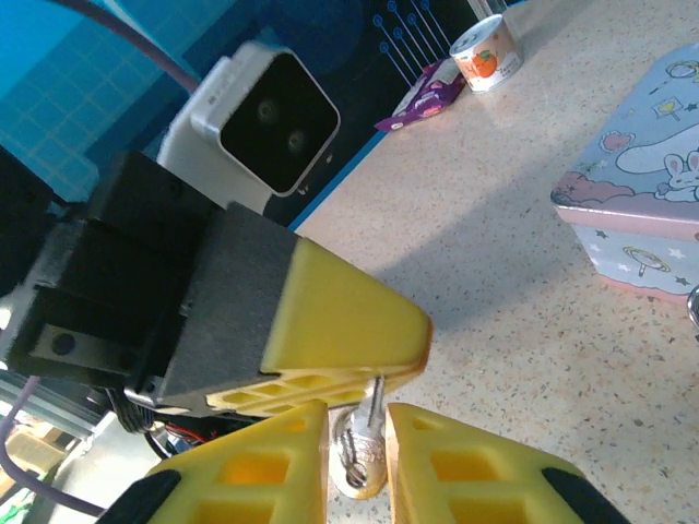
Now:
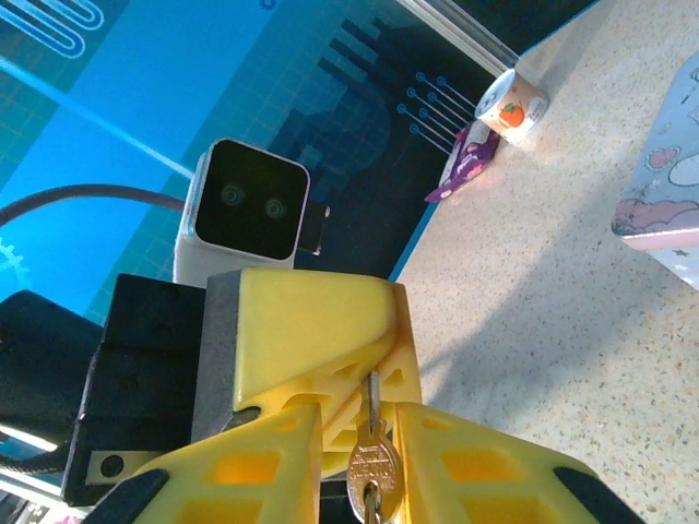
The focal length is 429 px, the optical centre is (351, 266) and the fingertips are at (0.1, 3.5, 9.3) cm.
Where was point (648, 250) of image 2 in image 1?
[574, 225]
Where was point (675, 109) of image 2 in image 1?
[641, 98]
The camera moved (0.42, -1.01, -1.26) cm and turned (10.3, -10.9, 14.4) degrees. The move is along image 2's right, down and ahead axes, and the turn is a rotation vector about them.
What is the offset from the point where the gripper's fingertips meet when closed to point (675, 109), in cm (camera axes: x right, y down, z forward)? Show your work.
Same point in image 1: (641, 98)
Lens distortion: small
Without the rotation = (641, 98) rotated by (-10.3, 10.9, -14.4) degrees = (701, 83)
Shift in x = 701 - 675 = 26 px
Pixels from centre = 701 - 351 = 350 px
Depth = (focal length * move right - pixels from centre * move ahead) / shift = (429 * 0.42 - 350 * (-1.26)) / 26 = (180.18 - (-441)) / 26 = 621.18 / 26 = 23.9 cm
Right of the camera ≈ 18.3 cm
Down from the camera ≈ -8.9 cm
Offset = (right, down, depth) - fingertips = (18.3, -8.9, 23.9) - (0.1, 3.5, 9.3) = (18.2, -12.4, 14.6) cm
Would closing now pinch that exact spot? no
